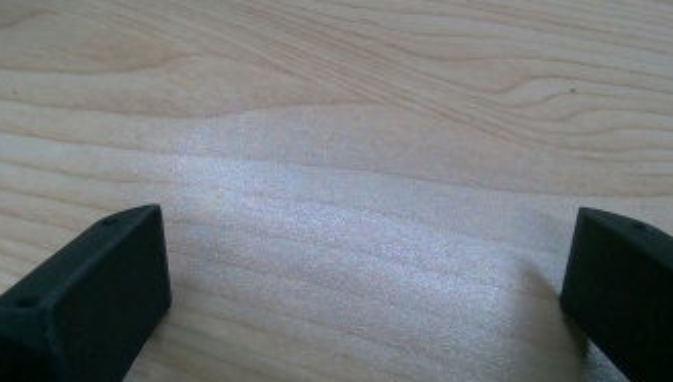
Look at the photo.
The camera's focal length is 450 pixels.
Input: Give me the depth of the point at 269,218. No need to be exact.
Output: Approx. 90 mm
Input: Estimate the distance from the camera to the point at 284,315. No need to be exact.
Output: Approx. 80 mm
Input: camera to the point at 569,290 distance pls
No need to be exact.
Output: Approx. 80 mm
Input: Which one's nearer, the point at 132,257 or the point at 152,95?
Output: The point at 132,257
Input: In this picture, how far from the camera is the point at 31,15? No need to be exact.
Output: Approx. 118 mm
Input: what is distance of the point at 13,11 to the camera
No need to be exact.
Output: Approx. 118 mm
Input: Between the point at 569,290 and the point at 284,315, what's the distance? No need to be exact.
Output: Approx. 51 mm
